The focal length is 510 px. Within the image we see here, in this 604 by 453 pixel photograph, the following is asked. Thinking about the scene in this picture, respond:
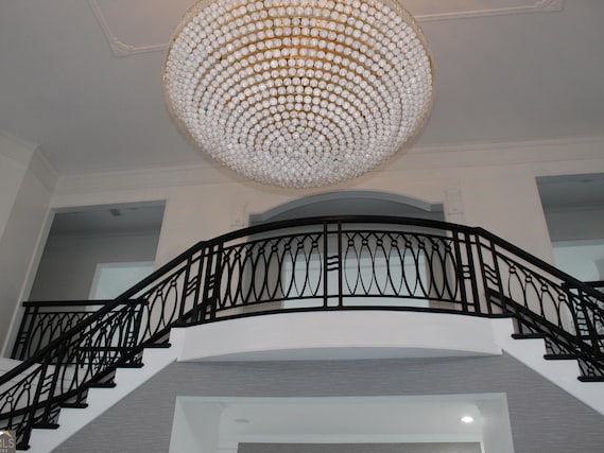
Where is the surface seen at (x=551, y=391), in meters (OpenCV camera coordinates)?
(1.97, 1.31, 4.08)

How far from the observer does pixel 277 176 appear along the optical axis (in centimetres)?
324

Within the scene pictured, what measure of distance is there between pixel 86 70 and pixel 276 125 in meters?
4.25

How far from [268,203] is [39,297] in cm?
481

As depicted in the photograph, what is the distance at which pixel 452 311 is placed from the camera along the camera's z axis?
4.31 meters

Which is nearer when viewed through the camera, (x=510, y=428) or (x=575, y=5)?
(x=510, y=428)

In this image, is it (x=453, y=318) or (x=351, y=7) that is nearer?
(x=351, y=7)

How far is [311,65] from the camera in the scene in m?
2.60

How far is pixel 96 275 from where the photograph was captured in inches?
360

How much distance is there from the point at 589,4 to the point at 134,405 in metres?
5.88

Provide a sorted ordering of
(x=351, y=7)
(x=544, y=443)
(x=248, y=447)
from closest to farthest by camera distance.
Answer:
(x=351, y=7)
(x=544, y=443)
(x=248, y=447)

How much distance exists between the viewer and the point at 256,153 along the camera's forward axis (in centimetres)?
307

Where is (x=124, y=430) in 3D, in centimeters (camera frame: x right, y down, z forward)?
(-157, 180, 445)

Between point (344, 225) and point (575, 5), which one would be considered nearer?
point (575, 5)

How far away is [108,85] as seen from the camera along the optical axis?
6.24 meters

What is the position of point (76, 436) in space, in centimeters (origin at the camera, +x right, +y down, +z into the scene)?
(-198, 185, 442)

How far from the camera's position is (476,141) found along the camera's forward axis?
713 centimetres

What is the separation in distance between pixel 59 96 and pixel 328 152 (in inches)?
190

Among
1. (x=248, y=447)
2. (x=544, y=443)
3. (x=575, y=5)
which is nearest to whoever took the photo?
(x=544, y=443)

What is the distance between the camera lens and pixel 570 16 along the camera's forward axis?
5.33m

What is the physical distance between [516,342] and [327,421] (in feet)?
10.5

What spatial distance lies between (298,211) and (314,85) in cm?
605

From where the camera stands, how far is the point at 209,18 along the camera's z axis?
8.48 feet
